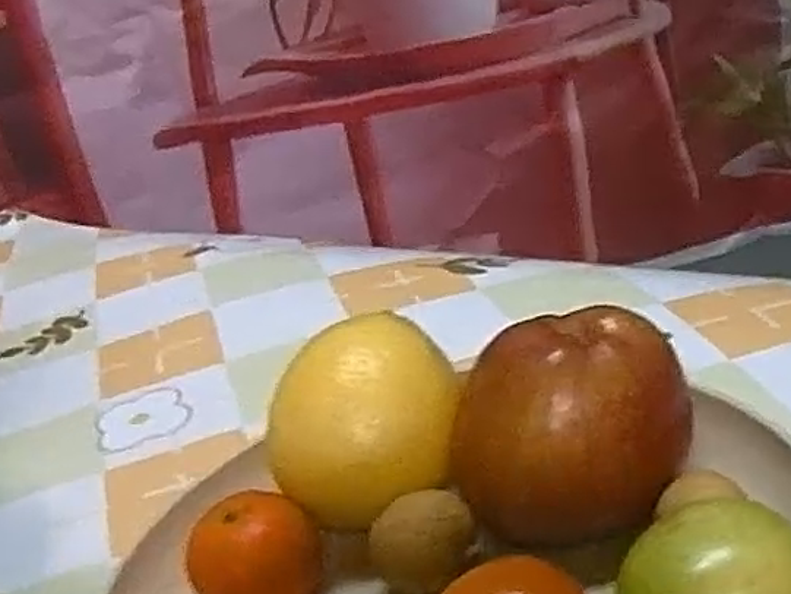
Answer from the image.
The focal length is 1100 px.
Q: Camera's view: is rightward or leftward the way to push the red apple so it ends up touching the lemon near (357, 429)? Return JSON.
A: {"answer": "leftward"}
Q: Of two statements, 'the red apple is left of the centre' and 'the red apple is right of the centre', which is false, the second or the first? Return JSON.
A: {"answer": "the first"}
